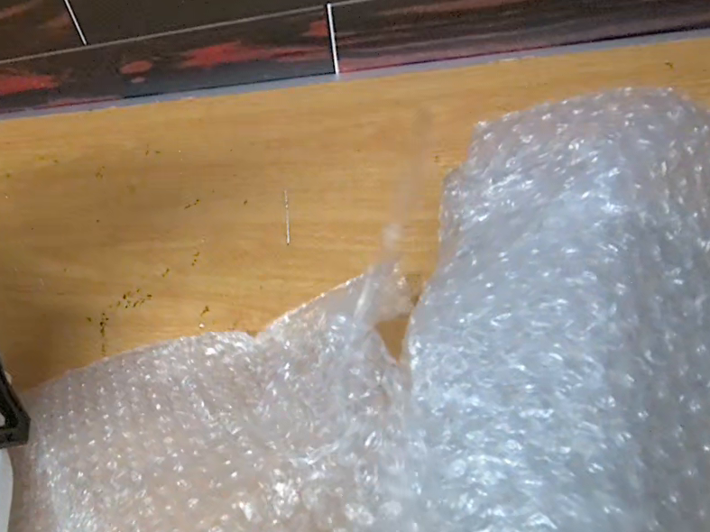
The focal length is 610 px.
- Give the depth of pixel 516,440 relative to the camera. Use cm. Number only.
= 19.1
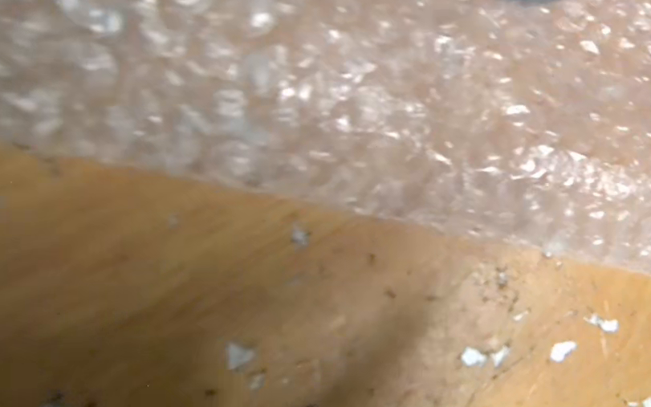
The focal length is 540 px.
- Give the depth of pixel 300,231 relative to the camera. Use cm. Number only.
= 12.9
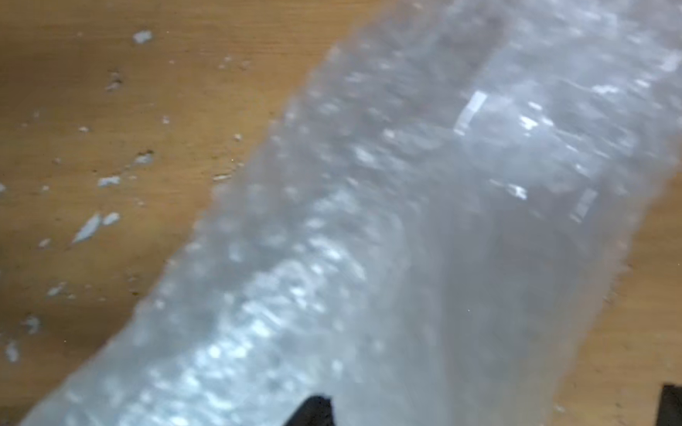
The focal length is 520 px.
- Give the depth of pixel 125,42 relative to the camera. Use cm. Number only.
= 26.6
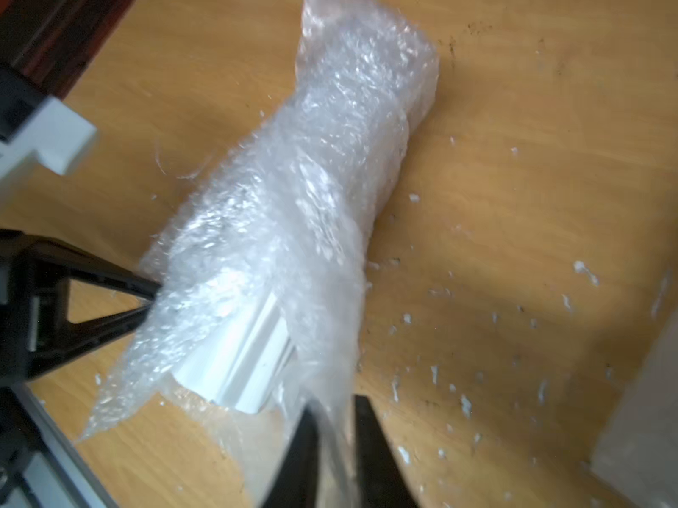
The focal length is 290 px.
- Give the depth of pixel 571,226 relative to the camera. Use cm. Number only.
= 20.1
